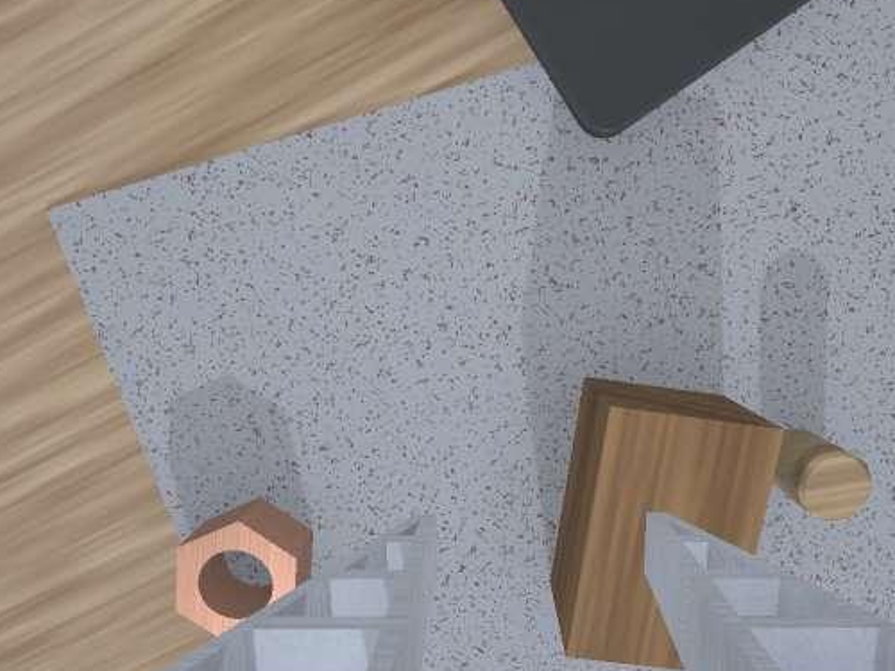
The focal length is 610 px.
- Can you tell me the distance from the gripper's fingers to the cylinder?
- 10.1 centimeters
- In the gripper's frame, what is the left/right and up/down move toward the block?
- right 2.9 centimeters, up 0.5 centimeters
- distance gripper fingertips→the nut?
- 13.1 centimeters
- Could you tell me how far to the left or right the point at (775, 365) is from the fingers?
- right 8.7 centimeters
- Tell the distance of the fingers tips to the point at (187, 36).
- 18.7 centimeters
- In the wrist cam view, is the point at (775, 365) up or down from where the gripper points, and by how much?
- up 2.9 centimeters
